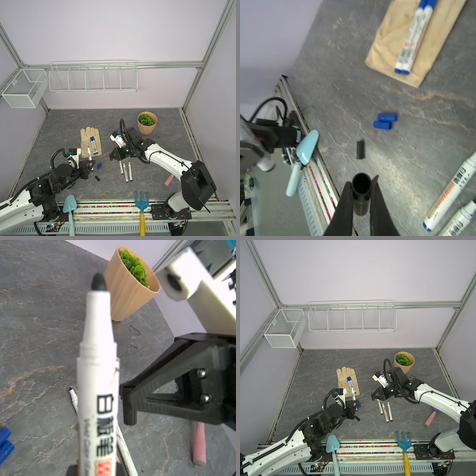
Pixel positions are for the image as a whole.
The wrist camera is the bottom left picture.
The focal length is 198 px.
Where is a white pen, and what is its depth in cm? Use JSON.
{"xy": [97, 374], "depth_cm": 5.7}
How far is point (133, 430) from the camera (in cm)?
38.1
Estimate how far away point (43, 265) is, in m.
0.467
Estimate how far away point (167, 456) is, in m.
0.400
